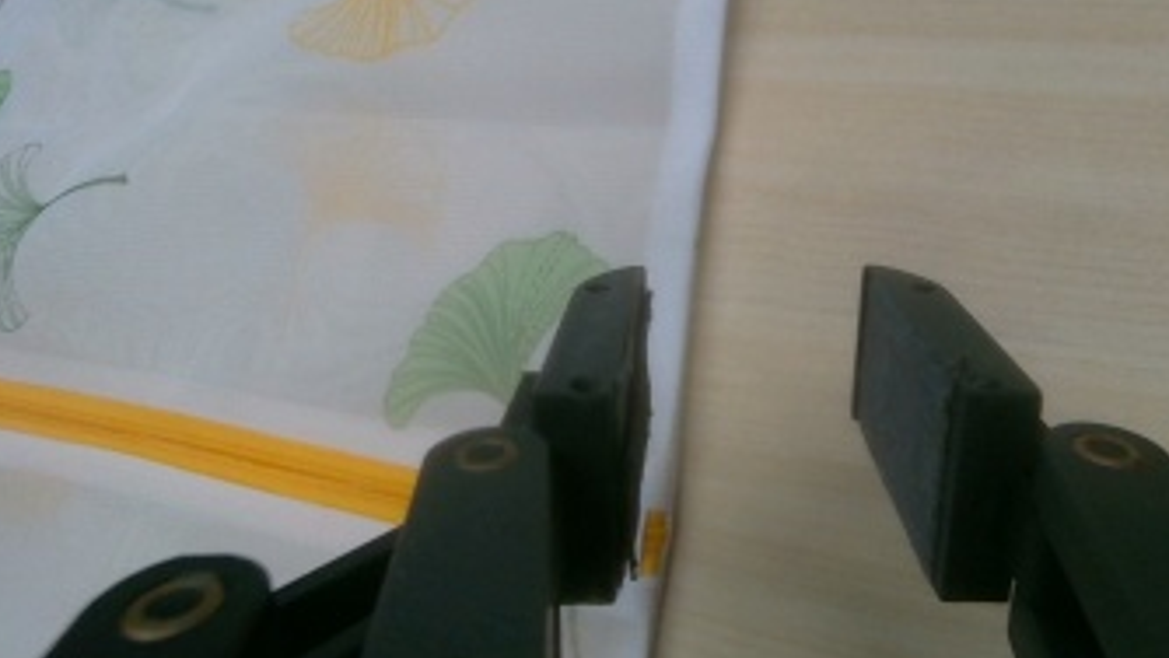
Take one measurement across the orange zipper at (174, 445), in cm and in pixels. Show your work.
Real size ≈ 1.4 cm
Edges: (170, 468), (182, 414)
Size in the image = √((182 - 170)² + (468 - 414)²) = 55 px
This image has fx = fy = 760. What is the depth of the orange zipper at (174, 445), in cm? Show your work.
Depth = focal length × real size / size in the image = 760 × 1.4 / 55 = 19.3 cm
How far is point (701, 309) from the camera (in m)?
0.16
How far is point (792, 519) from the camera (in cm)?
14.7
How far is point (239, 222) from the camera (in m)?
0.20
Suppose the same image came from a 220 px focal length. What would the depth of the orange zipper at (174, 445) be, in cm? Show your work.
Depth = focal length × real size / size in the image = 220 × 1.4 / 55 = 5.6 cm
